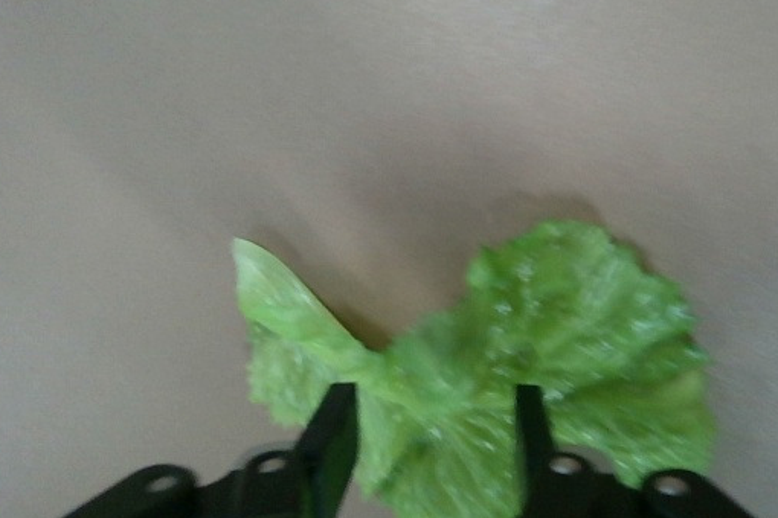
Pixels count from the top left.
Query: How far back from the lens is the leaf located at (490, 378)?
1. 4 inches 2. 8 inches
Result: 2
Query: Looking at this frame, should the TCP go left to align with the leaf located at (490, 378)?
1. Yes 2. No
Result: 2
